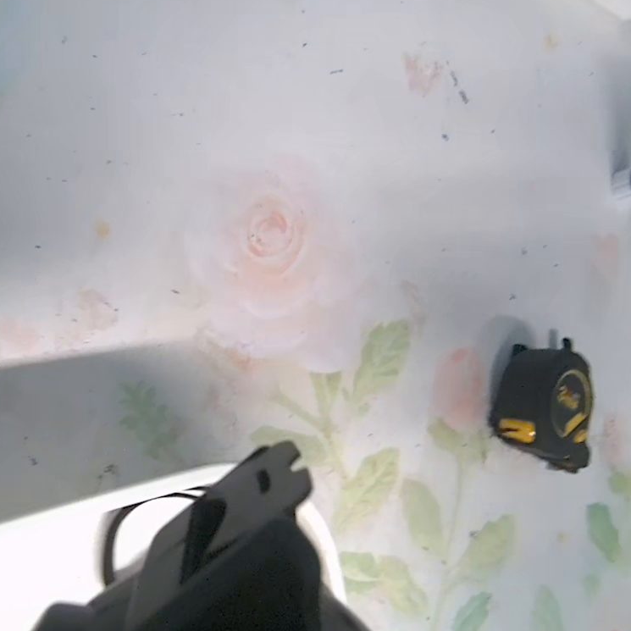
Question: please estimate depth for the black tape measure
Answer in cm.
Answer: 32.4

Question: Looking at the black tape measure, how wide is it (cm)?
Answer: 5.7

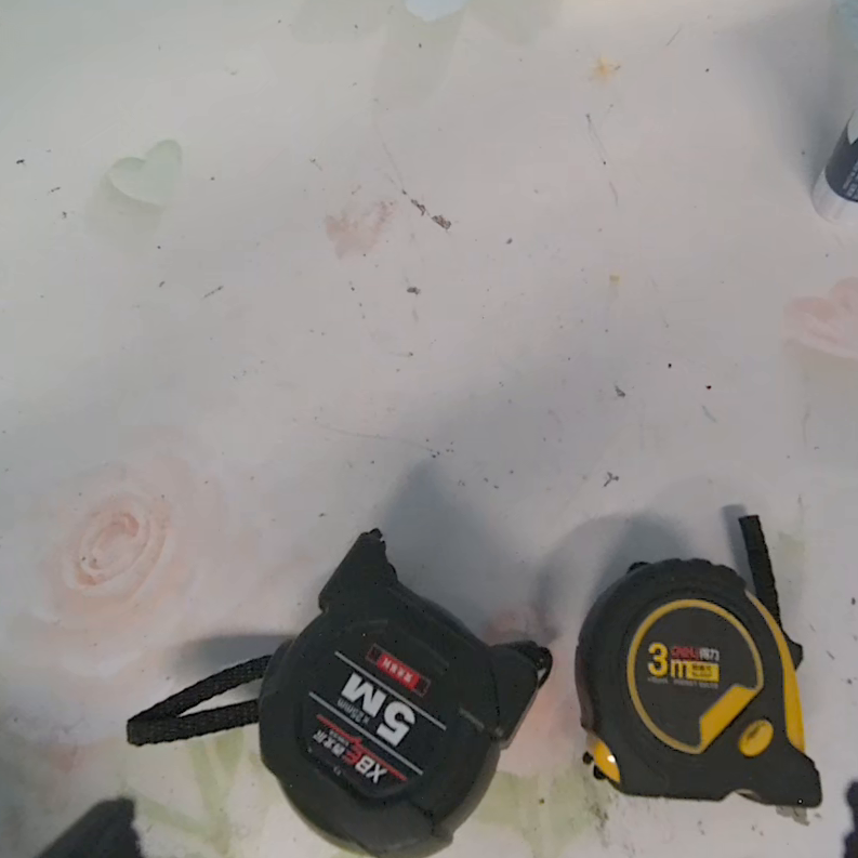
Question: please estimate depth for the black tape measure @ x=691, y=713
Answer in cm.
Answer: 20.5

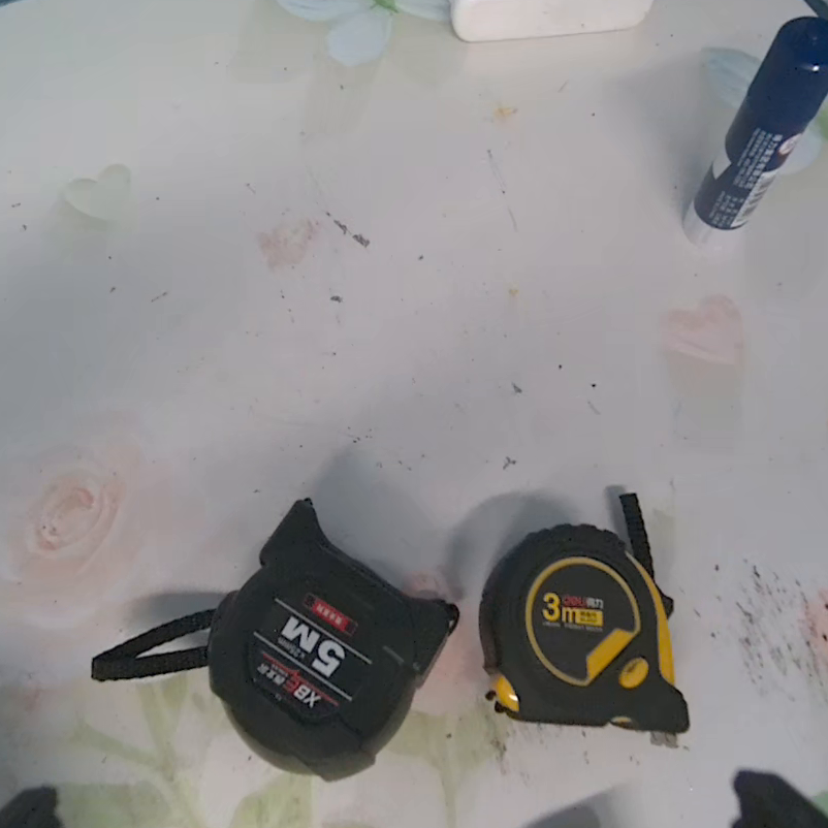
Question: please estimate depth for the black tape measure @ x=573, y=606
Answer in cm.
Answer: 23.4

